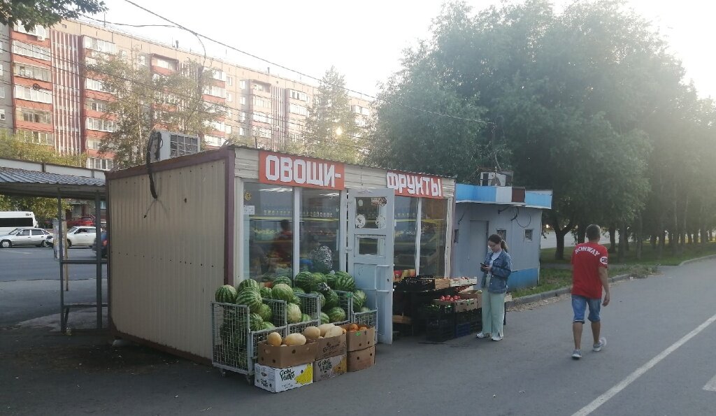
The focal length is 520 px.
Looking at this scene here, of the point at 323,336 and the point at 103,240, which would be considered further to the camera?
the point at 103,240

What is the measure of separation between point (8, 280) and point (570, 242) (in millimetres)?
62380

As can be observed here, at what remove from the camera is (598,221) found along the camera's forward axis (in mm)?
22906

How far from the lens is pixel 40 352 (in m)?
8.09

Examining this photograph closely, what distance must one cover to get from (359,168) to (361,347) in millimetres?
3480

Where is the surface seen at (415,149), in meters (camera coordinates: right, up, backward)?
(2.19, 2.23, -19.72)

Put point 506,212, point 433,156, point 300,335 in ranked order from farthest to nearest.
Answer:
point 433,156 → point 506,212 → point 300,335

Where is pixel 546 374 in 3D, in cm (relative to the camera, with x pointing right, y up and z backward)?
(244, -216, -673)

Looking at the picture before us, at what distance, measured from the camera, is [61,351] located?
819cm

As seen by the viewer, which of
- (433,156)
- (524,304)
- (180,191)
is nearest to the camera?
(180,191)

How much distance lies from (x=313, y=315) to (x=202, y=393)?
72.5 inches

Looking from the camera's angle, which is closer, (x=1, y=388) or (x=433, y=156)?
(x=1, y=388)

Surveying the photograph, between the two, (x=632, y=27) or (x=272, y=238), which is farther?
(x=632, y=27)

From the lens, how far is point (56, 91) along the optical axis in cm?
5184

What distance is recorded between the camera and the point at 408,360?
7.58 m

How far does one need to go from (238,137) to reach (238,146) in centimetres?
4881

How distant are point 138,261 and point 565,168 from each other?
17.0 m

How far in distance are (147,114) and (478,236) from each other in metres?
26.5

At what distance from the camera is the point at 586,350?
315 inches

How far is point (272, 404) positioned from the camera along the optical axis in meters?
5.62

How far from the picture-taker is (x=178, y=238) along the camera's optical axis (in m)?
7.73

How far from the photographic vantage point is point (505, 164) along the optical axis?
19766 mm

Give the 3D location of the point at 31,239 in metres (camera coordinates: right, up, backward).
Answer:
(-23.59, -2.28, -37.59)
